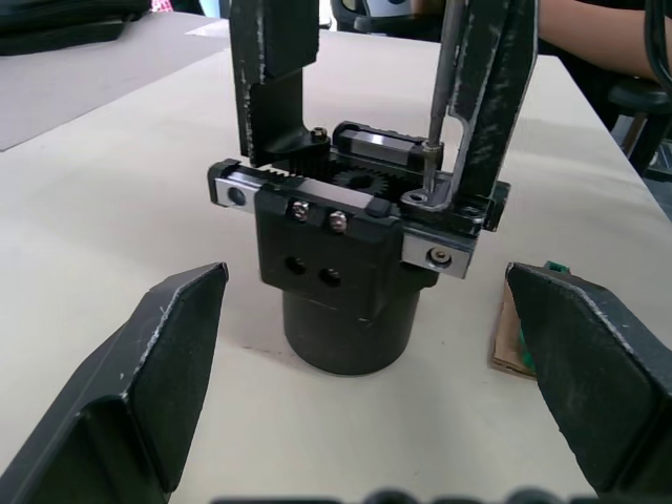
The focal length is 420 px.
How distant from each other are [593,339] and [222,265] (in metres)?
0.08

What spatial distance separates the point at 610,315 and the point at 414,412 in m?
0.08

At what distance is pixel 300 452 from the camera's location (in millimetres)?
116

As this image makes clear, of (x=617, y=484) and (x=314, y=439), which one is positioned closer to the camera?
(x=617, y=484)

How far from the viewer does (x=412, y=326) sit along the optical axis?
0.480 ft

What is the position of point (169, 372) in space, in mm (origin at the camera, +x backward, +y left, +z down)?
(-68, 28, 20)

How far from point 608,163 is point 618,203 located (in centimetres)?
5.7

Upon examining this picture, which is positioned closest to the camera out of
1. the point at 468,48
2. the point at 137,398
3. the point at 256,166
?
the point at 137,398

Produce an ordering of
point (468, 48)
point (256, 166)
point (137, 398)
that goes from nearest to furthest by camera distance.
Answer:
point (137, 398)
point (468, 48)
point (256, 166)

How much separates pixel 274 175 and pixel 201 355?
0.05m

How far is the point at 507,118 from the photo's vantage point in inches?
3.43

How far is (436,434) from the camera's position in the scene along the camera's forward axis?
123 mm

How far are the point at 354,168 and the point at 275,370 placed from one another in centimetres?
7.1

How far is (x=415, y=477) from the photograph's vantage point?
11.1 cm

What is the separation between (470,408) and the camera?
129 millimetres

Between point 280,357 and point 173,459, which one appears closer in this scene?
point 173,459

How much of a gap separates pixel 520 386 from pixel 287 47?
0.410 feet

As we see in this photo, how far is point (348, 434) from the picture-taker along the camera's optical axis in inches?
4.80

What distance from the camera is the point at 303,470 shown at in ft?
0.37

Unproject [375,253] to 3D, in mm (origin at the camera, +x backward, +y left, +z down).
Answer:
(-95, -9, 1)

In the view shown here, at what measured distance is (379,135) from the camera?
130mm

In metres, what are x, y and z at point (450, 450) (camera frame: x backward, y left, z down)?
(-0.118, -0.033, 0.058)

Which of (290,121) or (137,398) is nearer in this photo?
(137,398)
